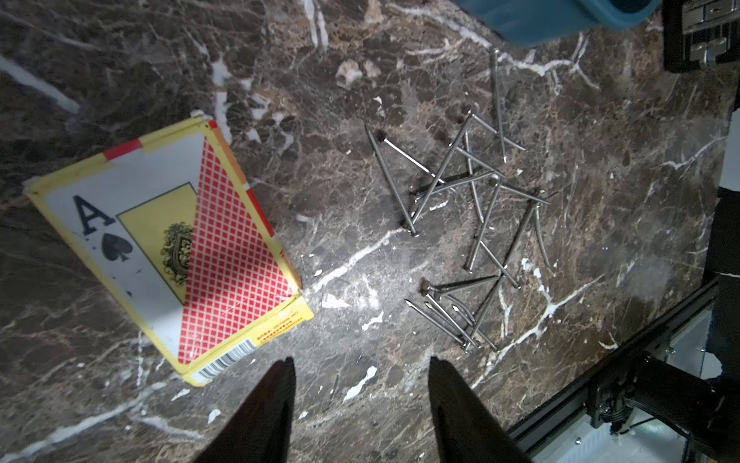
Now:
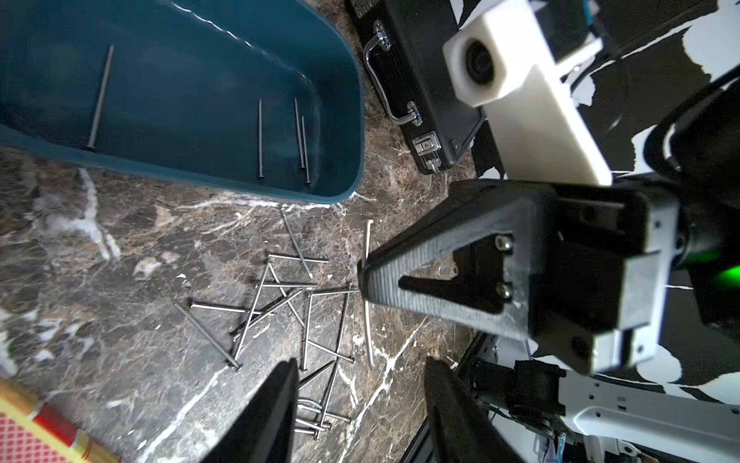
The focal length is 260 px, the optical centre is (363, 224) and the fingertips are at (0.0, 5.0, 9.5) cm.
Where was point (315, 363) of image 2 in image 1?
[478, 269]
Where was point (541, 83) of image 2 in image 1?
out of view
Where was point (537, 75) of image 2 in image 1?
out of view
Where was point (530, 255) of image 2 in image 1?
out of view
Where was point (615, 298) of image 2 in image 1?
out of view
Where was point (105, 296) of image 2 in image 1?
[308, 91]
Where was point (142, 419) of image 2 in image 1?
[322, 247]
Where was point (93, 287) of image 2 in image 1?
[300, 75]
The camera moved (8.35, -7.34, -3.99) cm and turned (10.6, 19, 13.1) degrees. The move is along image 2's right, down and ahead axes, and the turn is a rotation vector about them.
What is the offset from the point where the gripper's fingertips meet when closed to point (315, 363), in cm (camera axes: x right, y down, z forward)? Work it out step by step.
Same point in image 1: (478, 269)
Lens distortion: small
With the camera's turn undone = (478, 269) rotated by (-10.6, -19, -13.1) degrees = (400, 297)
Parallax in x = 400 - 315 = 85 px
Pixels from centre = 400 - 363 = 37 px
Depth = (focal length · move right - pixels from centre · move ahead) / parallax = (260 · 8.35 - 37 · (-3.99)) / 85 = (2171 - (-147.63)) / 85 = 2318.63 / 85 = 27.3 cm
Right of the camera ≈ -5.1 cm
Down from the camera ≈ 13.6 cm
Offset = (right, down, depth) - fingertips = (-5.1, 13.6, 27.3) - (0.0, 5.0, 9.5) = (-5.1, 8.6, 17.8) cm
Between the fingers? no
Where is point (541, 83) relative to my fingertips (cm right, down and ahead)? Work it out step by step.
Same point in image 1: out of view, so can't triangulate
Estimated depth ≈ 10.5 cm
Right of the camera ≈ 7.2 cm
Down from the camera ≈ -5.4 cm
Offset = (right, down, depth) - fingertips = (7.2, -5.4, 10.5) - (0.0, 5.0, 9.5) = (7.2, -10.4, 1.0) cm
Between the fingers? no
